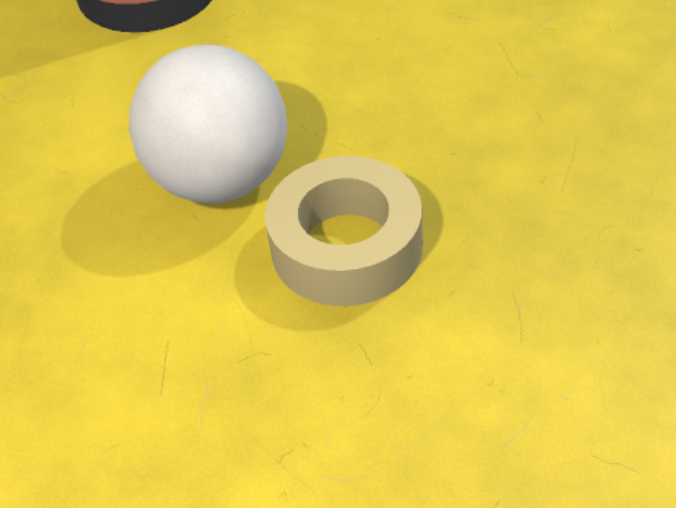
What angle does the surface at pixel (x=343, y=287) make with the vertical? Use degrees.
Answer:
0
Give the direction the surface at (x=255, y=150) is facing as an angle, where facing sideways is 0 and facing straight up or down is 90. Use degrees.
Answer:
11
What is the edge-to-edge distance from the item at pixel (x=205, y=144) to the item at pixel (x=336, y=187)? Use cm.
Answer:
0.7
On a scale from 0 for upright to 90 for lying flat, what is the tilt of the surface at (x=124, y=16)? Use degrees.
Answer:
0
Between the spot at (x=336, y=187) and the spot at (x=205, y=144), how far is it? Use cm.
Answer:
5.0
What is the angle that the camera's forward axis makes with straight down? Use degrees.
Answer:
42
